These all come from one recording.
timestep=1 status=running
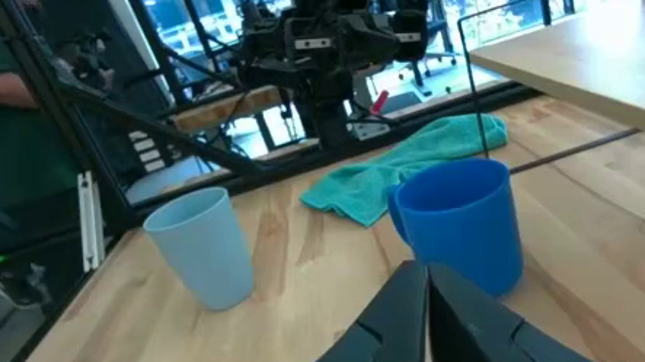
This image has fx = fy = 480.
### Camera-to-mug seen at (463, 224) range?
32.0 centimeters

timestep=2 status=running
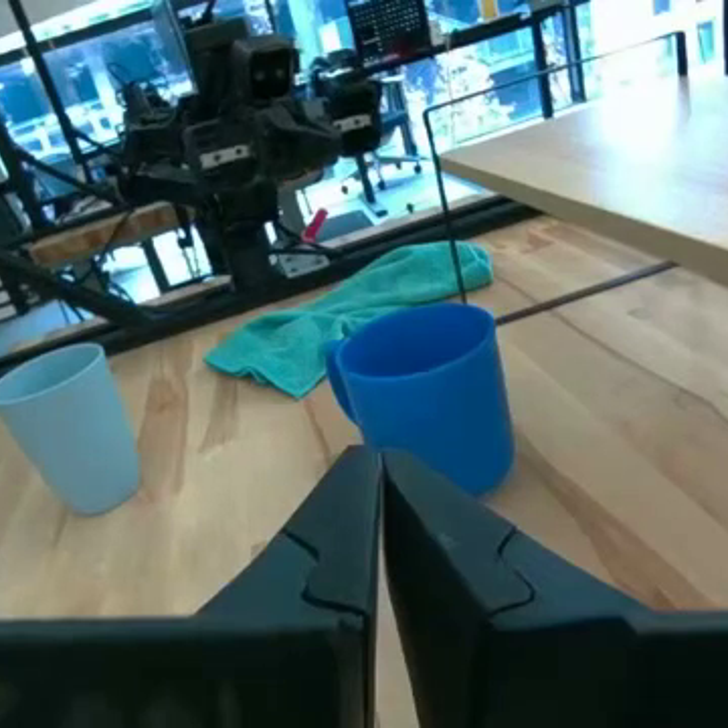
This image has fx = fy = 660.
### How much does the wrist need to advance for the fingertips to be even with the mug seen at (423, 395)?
19.8 centimeters

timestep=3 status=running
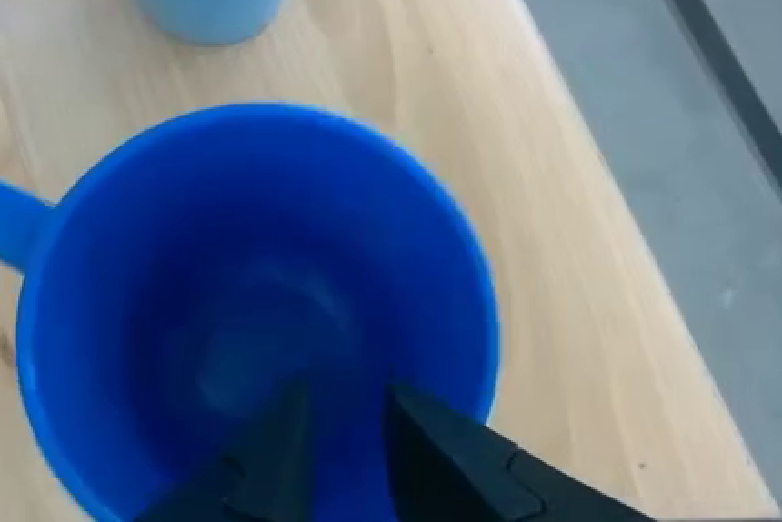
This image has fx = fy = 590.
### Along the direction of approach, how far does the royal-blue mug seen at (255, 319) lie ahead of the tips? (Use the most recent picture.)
4.6 centimeters

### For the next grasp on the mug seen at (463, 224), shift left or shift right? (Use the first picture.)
right

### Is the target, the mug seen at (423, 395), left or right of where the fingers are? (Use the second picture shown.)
right

